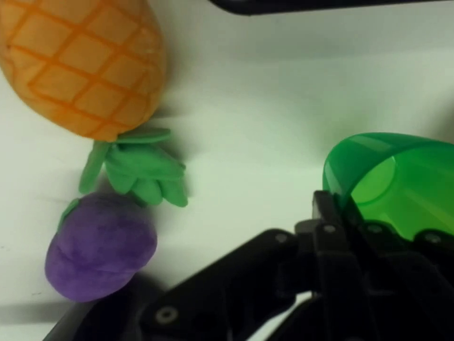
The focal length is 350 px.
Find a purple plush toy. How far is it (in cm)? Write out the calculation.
Pixel: (101, 246)
Endpoints: (54, 289), (137, 204)
Apparent span = sqrt((137 - 54)**2 + (289 - 204)**2) = 119 px
Actual span ~ 8.1 cm
Depth = focal length * actual span / apparent span = 350 * 8.1 / 119 = 23.8 cm
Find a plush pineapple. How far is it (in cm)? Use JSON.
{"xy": [79, 67], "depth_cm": 17.3}
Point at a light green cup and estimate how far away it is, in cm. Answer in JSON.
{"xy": [433, 189], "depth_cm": 19.4}
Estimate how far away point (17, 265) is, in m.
0.312
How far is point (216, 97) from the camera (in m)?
0.246
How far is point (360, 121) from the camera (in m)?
0.250
